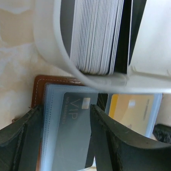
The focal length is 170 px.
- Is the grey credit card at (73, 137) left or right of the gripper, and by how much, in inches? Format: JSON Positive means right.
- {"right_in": 0.3}
